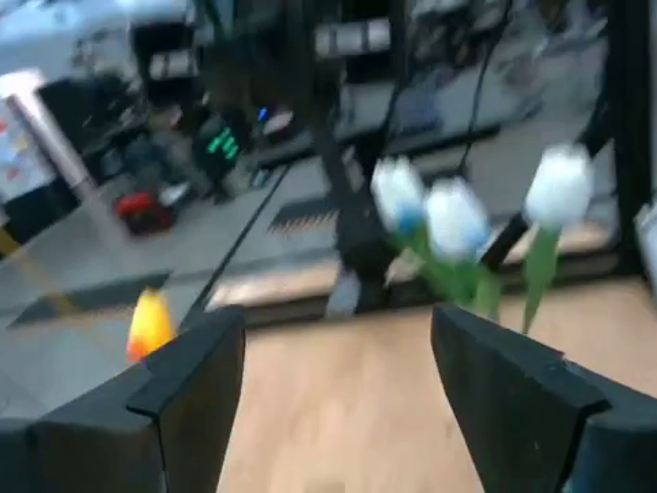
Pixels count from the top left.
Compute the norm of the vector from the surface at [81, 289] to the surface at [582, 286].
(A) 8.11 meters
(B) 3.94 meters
B
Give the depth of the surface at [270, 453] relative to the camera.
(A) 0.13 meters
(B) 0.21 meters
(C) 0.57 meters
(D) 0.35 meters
C
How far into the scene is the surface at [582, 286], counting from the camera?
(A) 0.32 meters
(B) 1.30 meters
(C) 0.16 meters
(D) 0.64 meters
D
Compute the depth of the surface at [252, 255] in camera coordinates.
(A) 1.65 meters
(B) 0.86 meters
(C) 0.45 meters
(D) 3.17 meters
D
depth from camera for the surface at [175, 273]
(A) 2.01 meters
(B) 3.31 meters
B
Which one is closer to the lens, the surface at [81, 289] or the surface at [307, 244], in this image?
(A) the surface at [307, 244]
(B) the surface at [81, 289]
A
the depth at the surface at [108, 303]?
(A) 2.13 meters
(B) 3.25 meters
B
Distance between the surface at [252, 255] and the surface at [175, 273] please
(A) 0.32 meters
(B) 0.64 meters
B
